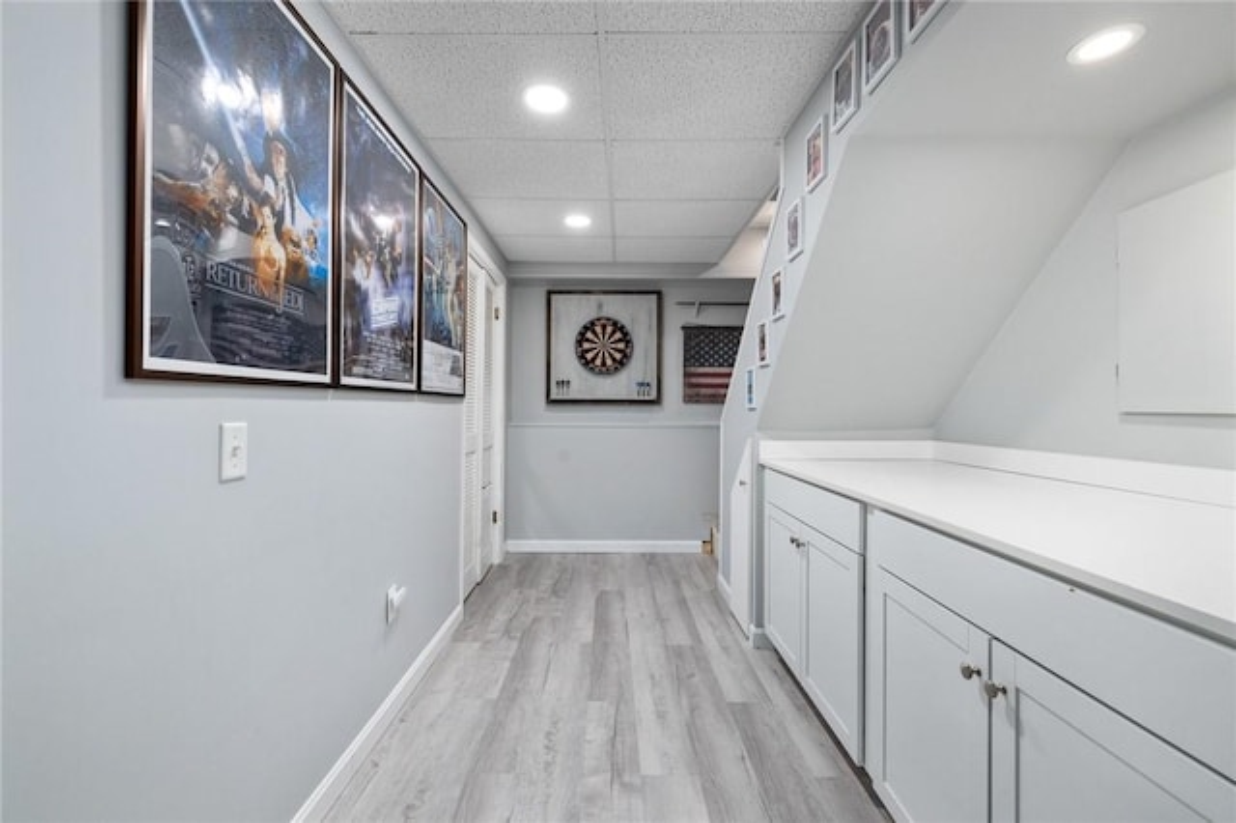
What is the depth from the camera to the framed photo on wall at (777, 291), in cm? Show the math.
Opposite edges: (777, 270), (777, 317)
Real size across the view ≈ 19.0 cm
Size in pixels = 317 - 270 = 47 px
Focal length ≈ 550 px
Depth = focal length * real size / size in pixels = 550 * 19.0 / 47 = 222.3 cm
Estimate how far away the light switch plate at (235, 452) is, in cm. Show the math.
Opposite edges: (234, 422), (233, 481)
Real size across the view ≈ 12.1 cm
Size in pixels = sqrt((234 - 233)^2 + (481 - 422)^2) = 59 px
Depth = focal length * real size / size in pixels = 550 * 12.1 / 59 = 112.8 cm
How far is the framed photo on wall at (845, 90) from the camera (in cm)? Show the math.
Opposite edges: (857, 38), (837, 132)
Real size across the view ≈ 27.7 cm
Size in pixels = sqrt((857 - 837)^2 + (132 - 38)^2) = 96 px
Depth = focal length * real size / size in pixels = 550 * 27.7 / 96 = 158.7 cm
